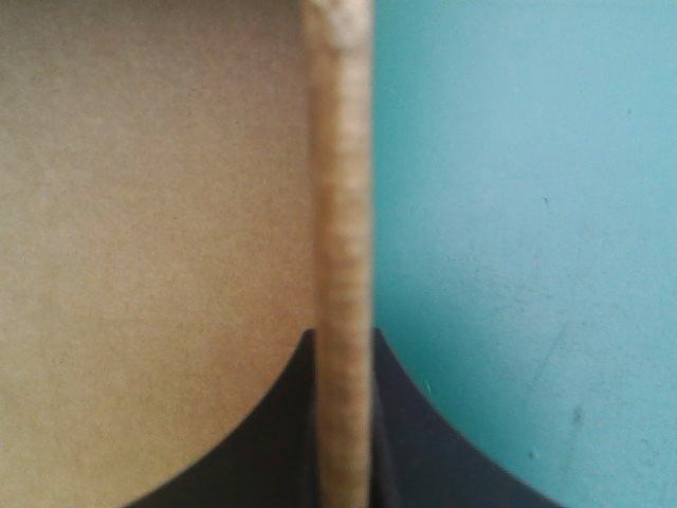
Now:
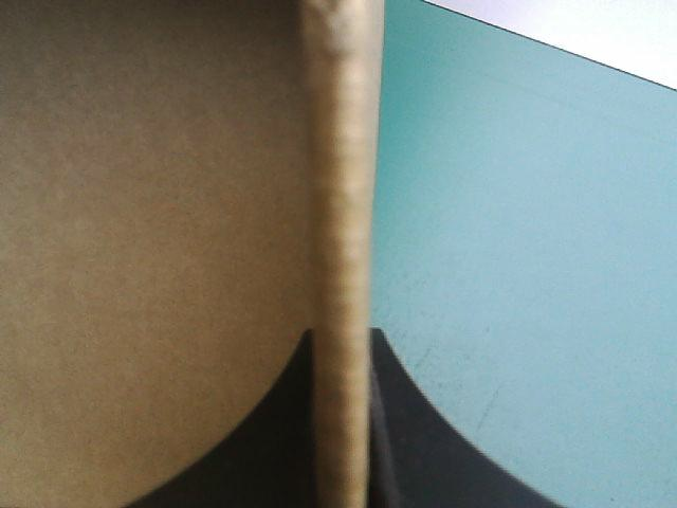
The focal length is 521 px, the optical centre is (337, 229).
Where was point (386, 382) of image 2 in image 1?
on the gripper
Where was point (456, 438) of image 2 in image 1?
on the gripper
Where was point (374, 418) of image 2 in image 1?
on the gripper
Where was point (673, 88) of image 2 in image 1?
out of view
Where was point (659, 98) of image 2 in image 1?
out of view
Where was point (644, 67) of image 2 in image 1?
out of view
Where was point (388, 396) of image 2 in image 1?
on the gripper
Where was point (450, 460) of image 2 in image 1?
on the gripper
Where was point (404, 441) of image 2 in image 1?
on the gripper
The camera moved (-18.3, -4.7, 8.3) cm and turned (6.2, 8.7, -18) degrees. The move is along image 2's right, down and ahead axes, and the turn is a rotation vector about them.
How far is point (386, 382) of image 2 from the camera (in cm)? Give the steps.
In image 1: it moves with the camera, so can't triangulate
Depth by eye ≈ 9.3 cm
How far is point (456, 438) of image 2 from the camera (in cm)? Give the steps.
In image 1: it moves with the camera, so can't triangulate
Depth by eye ≈ 7.7 cm
